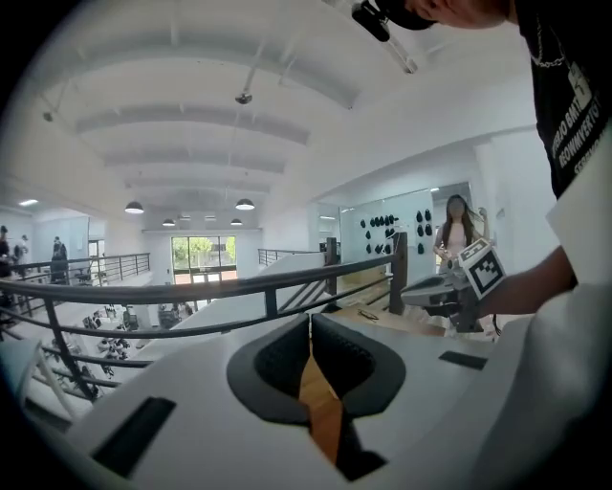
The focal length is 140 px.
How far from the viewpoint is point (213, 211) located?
542.3 cm

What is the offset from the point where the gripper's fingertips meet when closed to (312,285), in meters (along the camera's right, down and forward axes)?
(0.075, 0.716, 2.498)

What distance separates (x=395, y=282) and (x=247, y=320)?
5.186 feet

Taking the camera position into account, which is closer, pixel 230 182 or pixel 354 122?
pixel 354 122

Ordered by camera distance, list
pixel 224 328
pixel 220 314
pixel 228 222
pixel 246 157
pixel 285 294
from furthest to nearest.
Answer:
pixel 228 222 → pixel 246 157 → pixel 285 294 → pixel 220 314 → pixel 224 328

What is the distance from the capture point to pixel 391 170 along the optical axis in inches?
73.85

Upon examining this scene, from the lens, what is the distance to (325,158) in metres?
2.726

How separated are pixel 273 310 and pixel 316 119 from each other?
136.38 inches

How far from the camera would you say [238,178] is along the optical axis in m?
4.514

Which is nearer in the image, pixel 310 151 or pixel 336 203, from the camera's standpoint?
pixel 310 151

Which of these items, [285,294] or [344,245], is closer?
[285,294]

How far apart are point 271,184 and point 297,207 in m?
2.217

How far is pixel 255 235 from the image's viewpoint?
652.8cm

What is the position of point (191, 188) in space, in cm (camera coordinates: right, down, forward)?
(-394.8, -191.2, 397.1)

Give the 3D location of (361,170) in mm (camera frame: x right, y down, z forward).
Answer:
(847, -1148, 2046)

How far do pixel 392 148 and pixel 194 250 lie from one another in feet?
24.926

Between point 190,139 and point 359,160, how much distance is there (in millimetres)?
3736

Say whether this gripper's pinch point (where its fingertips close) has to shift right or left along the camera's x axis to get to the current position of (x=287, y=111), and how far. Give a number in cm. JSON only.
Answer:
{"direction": "left", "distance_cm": 40.6}

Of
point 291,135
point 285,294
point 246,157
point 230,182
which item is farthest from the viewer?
point 230,182

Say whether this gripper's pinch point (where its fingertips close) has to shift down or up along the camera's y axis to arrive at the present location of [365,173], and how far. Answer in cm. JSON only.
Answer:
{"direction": "up", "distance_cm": 112.0}

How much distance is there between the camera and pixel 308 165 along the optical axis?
127.57 inches

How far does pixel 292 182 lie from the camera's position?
3.961 meters

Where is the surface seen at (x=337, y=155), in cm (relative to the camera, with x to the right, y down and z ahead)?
(55.3, -167.2, 245.2)

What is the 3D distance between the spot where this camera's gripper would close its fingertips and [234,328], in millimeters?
757

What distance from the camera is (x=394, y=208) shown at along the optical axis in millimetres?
3419

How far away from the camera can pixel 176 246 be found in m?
5.291

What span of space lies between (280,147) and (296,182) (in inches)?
40.80
